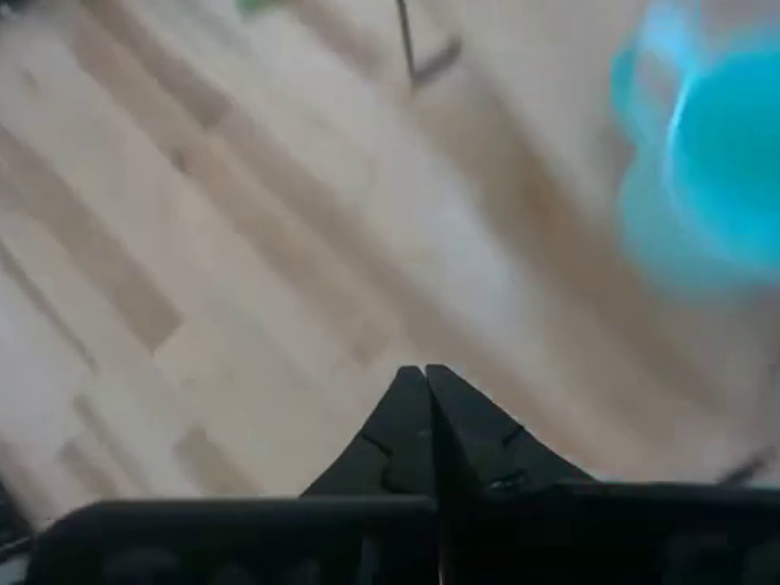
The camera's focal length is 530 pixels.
Q: how far forward along the tool axis is the cyan handled mug near <749, 103> relative to the finger tips
A: ~12.4 cm
Q: does the tool need to go right to center on the cyan handled mug near <749, 103>
A: yes
Q: What up/down adjustment of the end effector, in its own frame, centers it on the cyan handled mug near <749, 103>?
A: up: 5.5 cm
